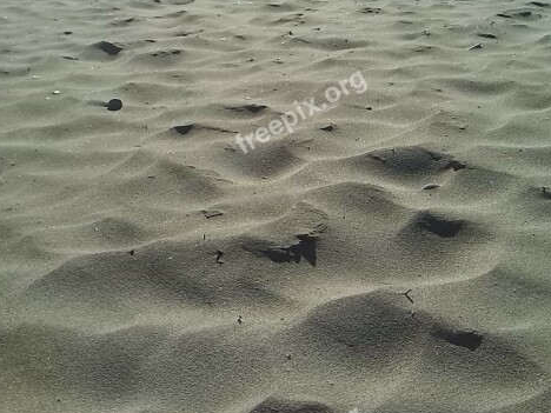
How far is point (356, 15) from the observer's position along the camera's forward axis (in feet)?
14.7

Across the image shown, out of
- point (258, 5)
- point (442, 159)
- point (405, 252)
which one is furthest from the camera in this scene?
point (258, 5)

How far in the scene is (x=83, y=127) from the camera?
3060 millimetres

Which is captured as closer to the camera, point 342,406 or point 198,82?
point 342,406

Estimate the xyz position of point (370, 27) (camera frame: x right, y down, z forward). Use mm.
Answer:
(613, -1159, 4192)

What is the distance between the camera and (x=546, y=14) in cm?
420

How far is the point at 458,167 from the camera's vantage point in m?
2.42

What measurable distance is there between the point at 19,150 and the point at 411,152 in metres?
1.65

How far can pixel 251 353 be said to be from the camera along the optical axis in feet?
5.72

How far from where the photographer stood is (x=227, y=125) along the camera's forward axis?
2943 millimetres

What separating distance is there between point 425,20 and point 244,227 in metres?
2.66

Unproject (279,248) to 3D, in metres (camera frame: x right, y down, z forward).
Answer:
(0.01, 0.13, 2.09)

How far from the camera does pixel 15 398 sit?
172cm

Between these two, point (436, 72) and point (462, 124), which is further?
point (436, 72)

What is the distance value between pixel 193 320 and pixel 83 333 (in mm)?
296

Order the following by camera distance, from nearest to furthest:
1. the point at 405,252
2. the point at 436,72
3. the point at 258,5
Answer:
the point at 405,252 < the point at 436,72 < the point at 258,5

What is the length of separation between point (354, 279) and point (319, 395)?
0.42 m

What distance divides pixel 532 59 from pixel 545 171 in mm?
1250

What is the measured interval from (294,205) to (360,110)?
89 centimetres

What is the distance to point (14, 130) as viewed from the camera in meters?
3.09

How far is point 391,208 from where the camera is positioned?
2225 millimetres

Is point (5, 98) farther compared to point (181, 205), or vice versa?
point (5, 98)

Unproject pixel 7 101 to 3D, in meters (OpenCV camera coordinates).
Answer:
(-1.33, -0.53, 3.39)
